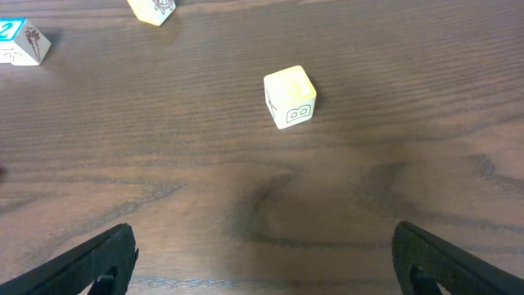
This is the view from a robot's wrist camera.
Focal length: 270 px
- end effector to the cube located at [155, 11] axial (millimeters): 219
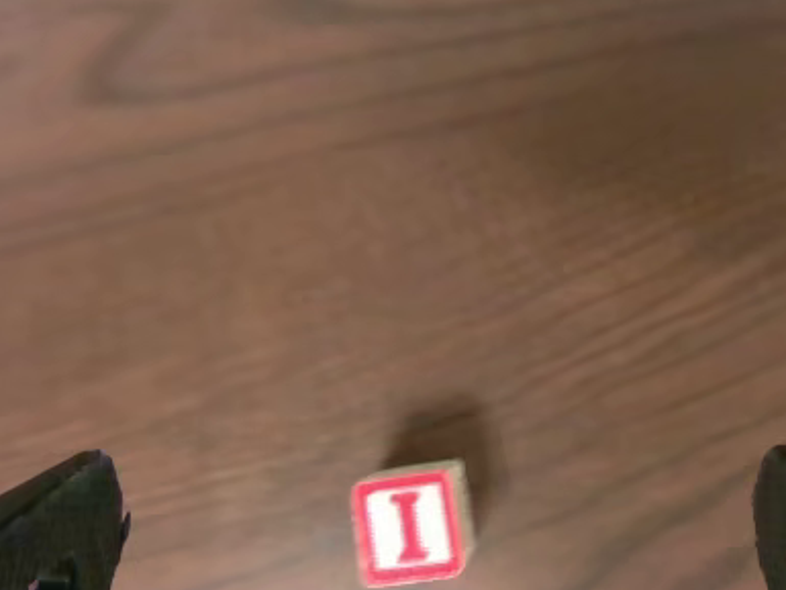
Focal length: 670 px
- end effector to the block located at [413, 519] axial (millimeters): 74
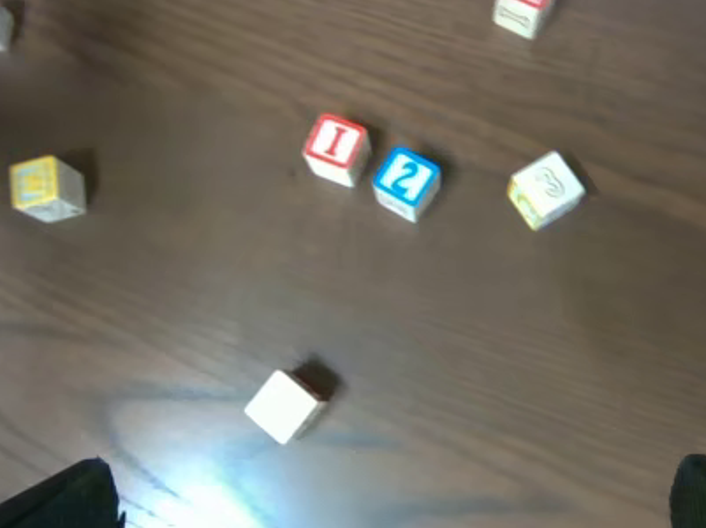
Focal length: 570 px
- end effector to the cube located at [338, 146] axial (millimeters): 278
